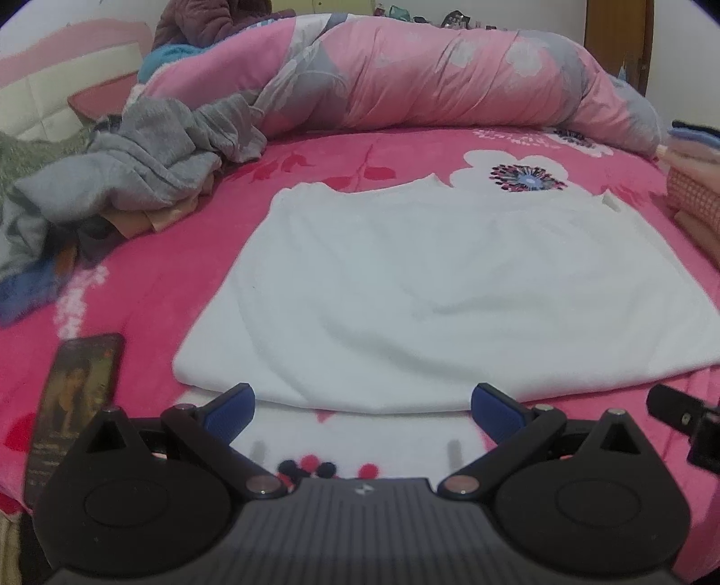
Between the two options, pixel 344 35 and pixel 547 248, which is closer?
pixel 547 248

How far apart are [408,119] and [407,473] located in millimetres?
626

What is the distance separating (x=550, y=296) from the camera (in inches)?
9.27

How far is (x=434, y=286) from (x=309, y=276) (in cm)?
9.5

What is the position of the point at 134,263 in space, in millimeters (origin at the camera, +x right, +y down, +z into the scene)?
(-258, -51, 314)

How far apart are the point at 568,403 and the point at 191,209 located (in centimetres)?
46.2

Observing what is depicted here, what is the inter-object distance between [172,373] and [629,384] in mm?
329

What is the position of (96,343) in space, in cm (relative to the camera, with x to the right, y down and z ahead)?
(-22.9, 3.1, 22.1)

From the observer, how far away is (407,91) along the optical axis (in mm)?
525

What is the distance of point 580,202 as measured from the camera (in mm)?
361

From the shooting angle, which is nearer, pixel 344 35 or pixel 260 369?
pixel 260 369

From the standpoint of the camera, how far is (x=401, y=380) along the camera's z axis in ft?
0.641

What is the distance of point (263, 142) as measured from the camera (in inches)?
20.88

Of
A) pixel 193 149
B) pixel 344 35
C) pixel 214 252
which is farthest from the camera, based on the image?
pixel 344 35

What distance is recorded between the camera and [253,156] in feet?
1.675

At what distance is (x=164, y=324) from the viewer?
0.802ft

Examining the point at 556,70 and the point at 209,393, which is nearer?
the point at 209,393

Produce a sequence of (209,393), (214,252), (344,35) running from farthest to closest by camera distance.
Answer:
(344,35)
(214,252)
(209,393)

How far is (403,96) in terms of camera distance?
0.533 meters

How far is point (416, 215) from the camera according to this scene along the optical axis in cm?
33.7

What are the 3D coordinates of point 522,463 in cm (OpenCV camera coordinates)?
(3.8, 3.7, 6.7)

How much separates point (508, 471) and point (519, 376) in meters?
0.138

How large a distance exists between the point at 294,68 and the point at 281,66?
1.25 inches
